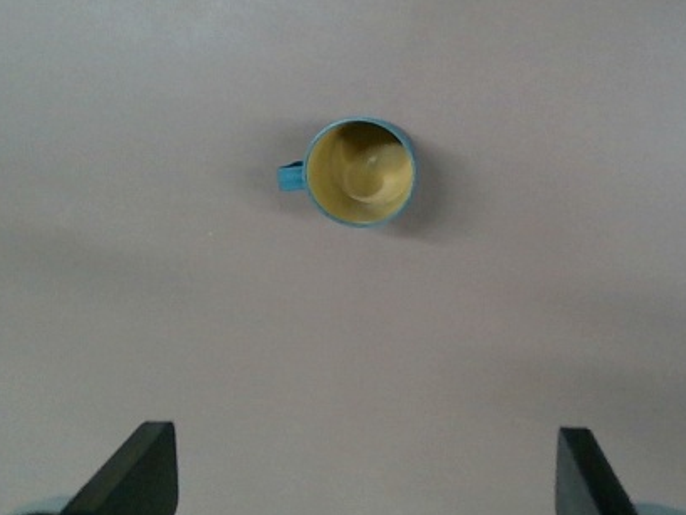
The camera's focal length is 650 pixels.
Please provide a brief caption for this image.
Blue mug with yellow interior, viewed from above
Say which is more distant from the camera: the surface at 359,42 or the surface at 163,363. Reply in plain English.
Looking at the surface at 359,42 and the surface at 163,363, the one further back is the surface at 163,363.
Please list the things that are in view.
A mug, two dark gripper fingers, a plain surface
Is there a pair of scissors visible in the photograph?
No, there are no scissors visible in the photograph.
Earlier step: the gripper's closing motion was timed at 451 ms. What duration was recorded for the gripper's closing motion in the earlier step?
The gripper's closing motion was timed at 451 ms.
